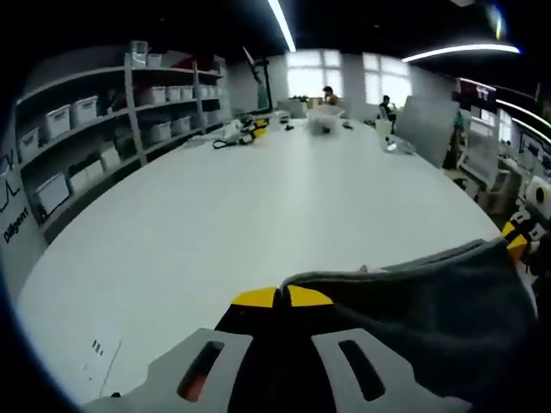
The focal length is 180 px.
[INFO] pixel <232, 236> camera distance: 23.5 cm
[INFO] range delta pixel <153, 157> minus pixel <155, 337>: 223.0 cm
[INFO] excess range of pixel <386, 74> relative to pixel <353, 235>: 362.9 cm
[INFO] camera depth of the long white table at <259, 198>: 31.5 cm
